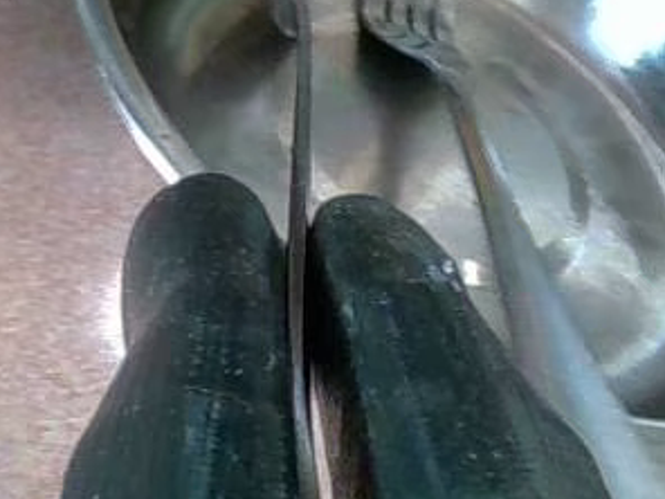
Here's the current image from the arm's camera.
[request] Depth to the spot at (522, 250), please.
(1) 340 mm
(2) 108 mm
(3) 61 mm
(4) 192 mm
[reply] 4
[request] Estimate the true distance between the spot at (401, 461) and the spot at (239, 162).
(1) 162 mm
(2) 228 mm
(3) 115 mm
(4) 320 mm
[reply] 3
[request] Is the spot at (340, 266) nearer the camera than the spot at (39, 111) is?
(1) Yes
(2) No
[reply] 1
[request] Estimate the camera's range to the spot at (39, 243).
(1) 14 mm
(2) 30 mm
(3) 64 mm
(4) 140 mm
[reply] 4
[request] which one closer to camera, the spot at (239, 162) or the spot at (237, 378)?
(1) the spot at (239, 162)
(2) the spot at (237, 378)
[reply] 2
[request] depth of the spot at (401, 461)
(1) 41 mm
(2) 63 mm
[reply] 2
[request] How far does the spot at (522, 250) sit from the spot at (39, 243)?
(1) 99 mm
(2) 48 mm
[reply] 1
